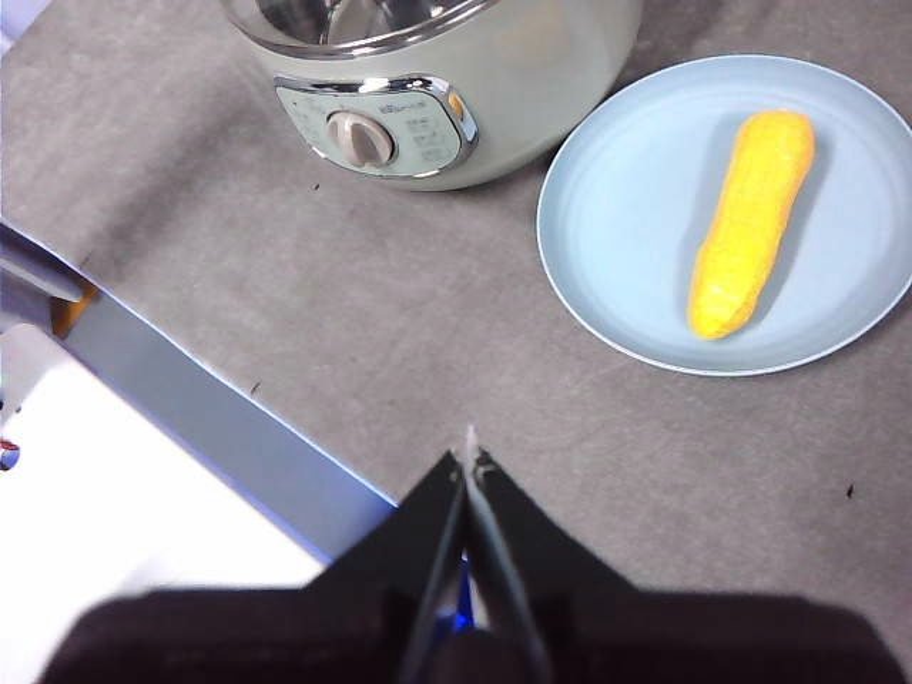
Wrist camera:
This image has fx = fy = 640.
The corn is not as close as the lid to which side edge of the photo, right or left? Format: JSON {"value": "left"}
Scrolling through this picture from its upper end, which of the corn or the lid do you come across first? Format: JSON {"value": "the lid"}
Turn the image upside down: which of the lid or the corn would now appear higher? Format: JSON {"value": "the corn"}
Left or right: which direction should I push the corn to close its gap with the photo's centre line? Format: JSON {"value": "left"}
